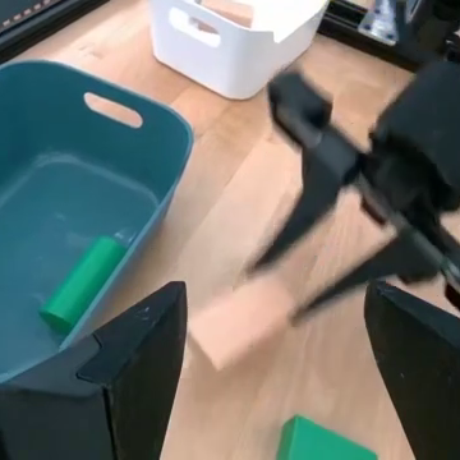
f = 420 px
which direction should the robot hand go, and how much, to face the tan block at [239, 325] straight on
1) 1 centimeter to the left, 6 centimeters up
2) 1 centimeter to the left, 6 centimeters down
2
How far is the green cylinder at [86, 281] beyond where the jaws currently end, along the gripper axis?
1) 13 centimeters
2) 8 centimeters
1
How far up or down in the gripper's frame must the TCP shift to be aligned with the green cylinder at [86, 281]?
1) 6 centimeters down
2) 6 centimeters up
1
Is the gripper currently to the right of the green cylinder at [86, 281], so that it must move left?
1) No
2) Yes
2
